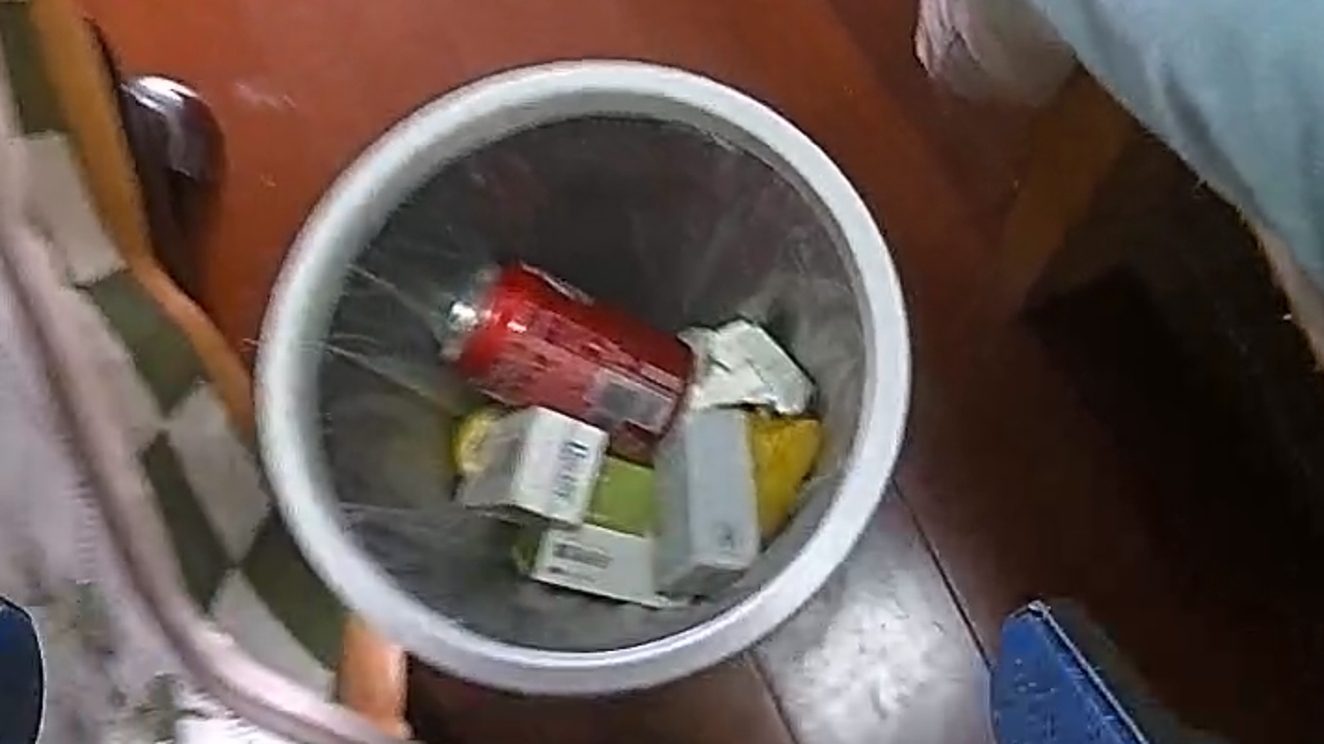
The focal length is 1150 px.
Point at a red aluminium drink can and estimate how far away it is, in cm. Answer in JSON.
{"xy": [538, 345], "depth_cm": 51.4}
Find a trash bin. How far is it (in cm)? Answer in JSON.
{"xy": [662, 194], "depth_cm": 50.0}
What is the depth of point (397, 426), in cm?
50.9
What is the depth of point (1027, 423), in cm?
63.4
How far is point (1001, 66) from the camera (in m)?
0.42
